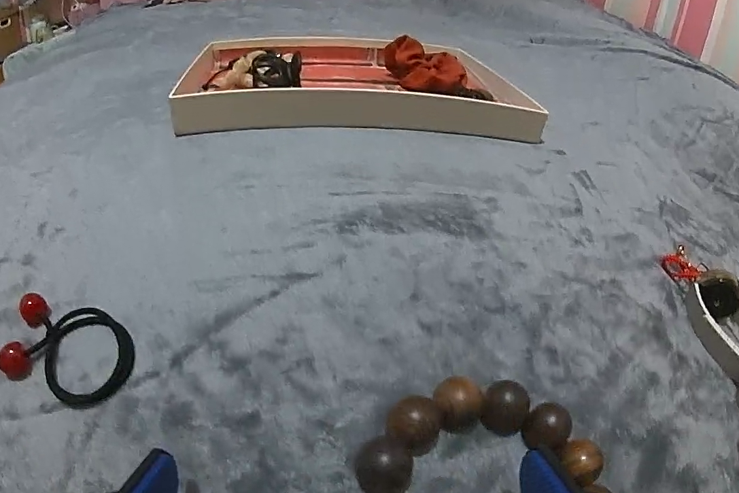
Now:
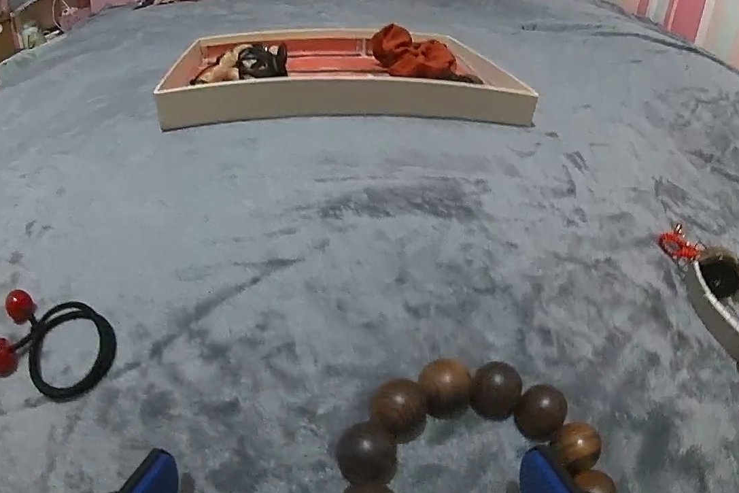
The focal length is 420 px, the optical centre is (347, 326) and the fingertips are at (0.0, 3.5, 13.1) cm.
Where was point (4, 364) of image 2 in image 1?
[19, 368]
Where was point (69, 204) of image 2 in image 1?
[81, 206]
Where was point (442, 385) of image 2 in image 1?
[456, 403]
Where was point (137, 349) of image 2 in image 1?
[157, 359]
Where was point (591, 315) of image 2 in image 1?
[595, 335]
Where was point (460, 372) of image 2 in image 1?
[473, 390]
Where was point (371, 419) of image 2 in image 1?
[387, 433]
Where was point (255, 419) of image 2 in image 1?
[275, 431]
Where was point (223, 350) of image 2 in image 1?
[243, 363]
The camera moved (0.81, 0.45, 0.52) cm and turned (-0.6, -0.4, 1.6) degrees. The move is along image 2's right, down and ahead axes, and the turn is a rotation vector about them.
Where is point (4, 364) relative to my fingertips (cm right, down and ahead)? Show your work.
In image 1: (19, 368)
Lens distortion: too large to triangulate
Estimated depth ~ 14.1 cm
Right of the camera ~ -15.4 cm
Down from the camera ~ 1.7 cm
From the fingertips = (right, down, depth) - fingertips = (-15.4, 1.7, 14.1) - (0.0, 3.5, 13.1) = (-15.4, -1.8, 1.0) cm
Would the fingertips close on that exact spot? no
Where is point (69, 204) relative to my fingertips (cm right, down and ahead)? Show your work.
In image 1: (81, 206)
Lens distortion: too large to triangulate
Estimated depth ~ 22.5 cm
Right of the camera ~ -18.4 cm
Down from the camera ~ -8.1 cm
From the fingertips = (right, down, depth) - fingertips = (-18.4, -8.1, 22.5) - (0.0, 3.5, 13.1) = (-18.4, -11.6, 9.4) cm
Would the fingertips close on that exact spot? no
